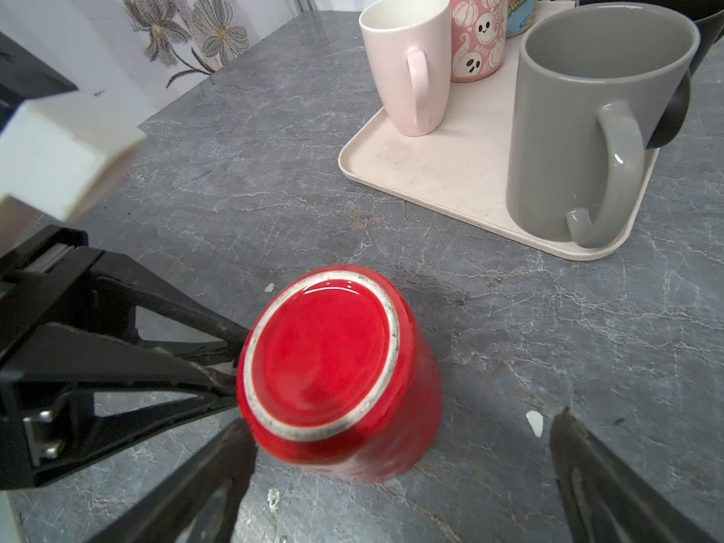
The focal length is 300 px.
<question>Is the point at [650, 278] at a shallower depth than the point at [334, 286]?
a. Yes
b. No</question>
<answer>b</answer>
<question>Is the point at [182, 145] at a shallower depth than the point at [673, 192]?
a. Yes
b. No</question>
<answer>b</answer>
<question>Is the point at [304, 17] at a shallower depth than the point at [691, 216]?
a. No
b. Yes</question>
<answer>a</answer>
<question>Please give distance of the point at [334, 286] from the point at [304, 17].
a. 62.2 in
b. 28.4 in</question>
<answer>b</answer>
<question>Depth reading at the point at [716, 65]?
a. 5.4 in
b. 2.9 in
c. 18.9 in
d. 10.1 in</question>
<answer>d</answer>
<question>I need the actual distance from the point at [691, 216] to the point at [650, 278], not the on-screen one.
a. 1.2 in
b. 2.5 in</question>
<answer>b</answer>
